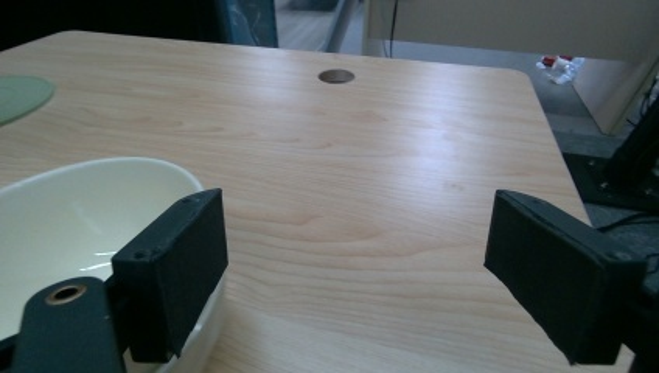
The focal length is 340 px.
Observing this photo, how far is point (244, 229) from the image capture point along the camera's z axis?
0.825ft

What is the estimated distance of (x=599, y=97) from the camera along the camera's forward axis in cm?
169.0

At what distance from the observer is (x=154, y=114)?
38.4 cm

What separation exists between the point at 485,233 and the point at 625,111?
1.81 meters

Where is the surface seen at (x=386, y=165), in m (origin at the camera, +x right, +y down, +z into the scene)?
(0.052, -0.019, 0.308)

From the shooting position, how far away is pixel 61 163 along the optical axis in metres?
0.31

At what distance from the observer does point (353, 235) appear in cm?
24.6

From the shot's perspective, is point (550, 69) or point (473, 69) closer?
point (473, 69)

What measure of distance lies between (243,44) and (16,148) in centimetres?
152.5

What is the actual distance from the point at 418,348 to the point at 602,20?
5.428ft

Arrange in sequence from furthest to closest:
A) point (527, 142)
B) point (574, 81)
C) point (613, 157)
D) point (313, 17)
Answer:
point (313, 17) > point (574, 81) > point (613, 157) > point (527, 142)

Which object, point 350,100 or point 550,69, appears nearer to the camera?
point 350,100

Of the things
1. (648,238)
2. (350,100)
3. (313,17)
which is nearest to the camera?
(350,100)

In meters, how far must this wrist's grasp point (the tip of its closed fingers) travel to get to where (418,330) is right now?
0.12

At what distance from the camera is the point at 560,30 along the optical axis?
4.417 ft

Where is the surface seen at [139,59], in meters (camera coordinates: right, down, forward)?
(-0.290, -0.193, 0.513)

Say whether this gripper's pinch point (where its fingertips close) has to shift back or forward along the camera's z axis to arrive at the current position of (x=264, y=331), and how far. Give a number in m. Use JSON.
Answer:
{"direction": "forward", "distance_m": 0.081}

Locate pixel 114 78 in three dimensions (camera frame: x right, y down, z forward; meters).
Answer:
(-0.294, -0.148, 0.460)

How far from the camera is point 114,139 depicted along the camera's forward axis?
1.134 ft

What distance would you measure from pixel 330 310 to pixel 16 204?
0.556ft

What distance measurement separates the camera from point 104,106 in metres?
0.40

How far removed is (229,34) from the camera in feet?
5.12

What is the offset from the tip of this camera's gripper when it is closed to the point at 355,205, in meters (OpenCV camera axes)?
(0.012, 0.009, 0.157)

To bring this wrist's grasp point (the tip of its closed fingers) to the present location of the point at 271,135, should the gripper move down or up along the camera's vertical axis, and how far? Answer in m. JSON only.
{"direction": "up", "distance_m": 0.058}

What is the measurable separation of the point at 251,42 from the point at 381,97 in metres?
1.58

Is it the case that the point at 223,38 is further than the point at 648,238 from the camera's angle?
Yes

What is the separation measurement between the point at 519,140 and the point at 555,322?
0.31 metres
